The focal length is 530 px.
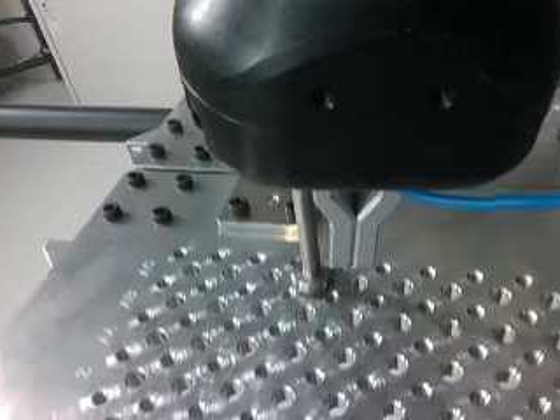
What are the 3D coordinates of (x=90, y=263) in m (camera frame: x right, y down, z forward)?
(-0.094, 0.027, 0.272)

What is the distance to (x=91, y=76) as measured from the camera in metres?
1.833

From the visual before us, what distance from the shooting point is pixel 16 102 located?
6.602ft

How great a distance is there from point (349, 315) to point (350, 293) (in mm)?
13

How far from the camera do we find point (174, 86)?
178.4 centimetres

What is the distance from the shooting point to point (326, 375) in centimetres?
20.2

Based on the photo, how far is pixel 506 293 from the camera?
0.220 m

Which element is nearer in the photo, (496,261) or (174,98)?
(496,261)

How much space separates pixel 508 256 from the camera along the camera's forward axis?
236 mm

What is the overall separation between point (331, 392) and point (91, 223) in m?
0.169

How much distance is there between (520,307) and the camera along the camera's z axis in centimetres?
21.3

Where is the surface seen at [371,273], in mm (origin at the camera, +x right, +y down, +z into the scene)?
(42, 29, 238)

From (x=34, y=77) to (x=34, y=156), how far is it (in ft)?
1.676

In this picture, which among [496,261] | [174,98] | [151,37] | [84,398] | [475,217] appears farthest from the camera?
[174,98]

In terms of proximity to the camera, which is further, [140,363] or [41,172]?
[41,172]

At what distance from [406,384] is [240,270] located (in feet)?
0.312

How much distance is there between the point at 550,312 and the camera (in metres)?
0.209

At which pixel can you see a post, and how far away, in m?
(308, 231), 0.217 m
